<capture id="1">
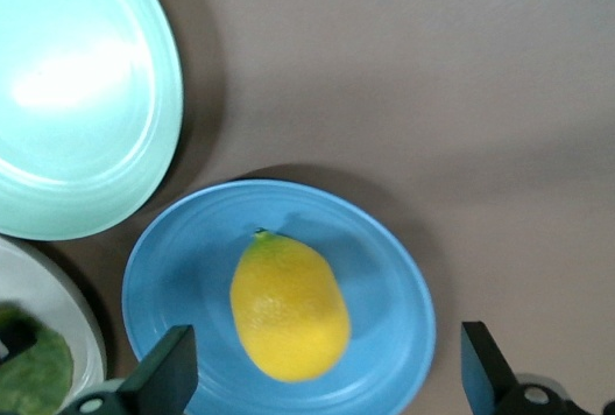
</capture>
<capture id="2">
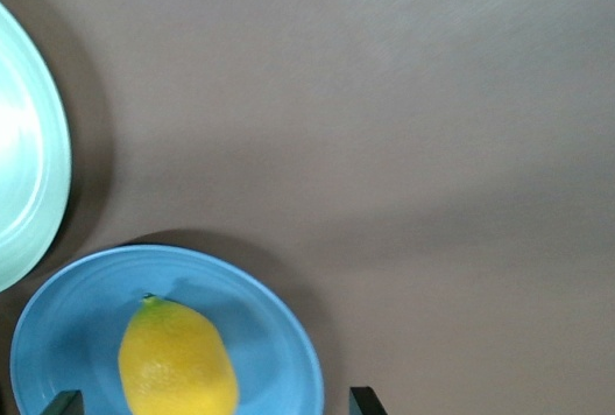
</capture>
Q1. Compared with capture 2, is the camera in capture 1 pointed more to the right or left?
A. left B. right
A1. A.

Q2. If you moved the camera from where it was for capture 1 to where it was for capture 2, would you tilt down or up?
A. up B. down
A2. A.

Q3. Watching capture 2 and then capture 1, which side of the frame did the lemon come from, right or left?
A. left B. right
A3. A.

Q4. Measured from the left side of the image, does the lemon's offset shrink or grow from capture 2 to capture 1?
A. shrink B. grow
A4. B.

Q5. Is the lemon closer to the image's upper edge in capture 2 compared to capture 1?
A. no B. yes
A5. A.

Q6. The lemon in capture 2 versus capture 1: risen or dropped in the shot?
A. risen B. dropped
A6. B.

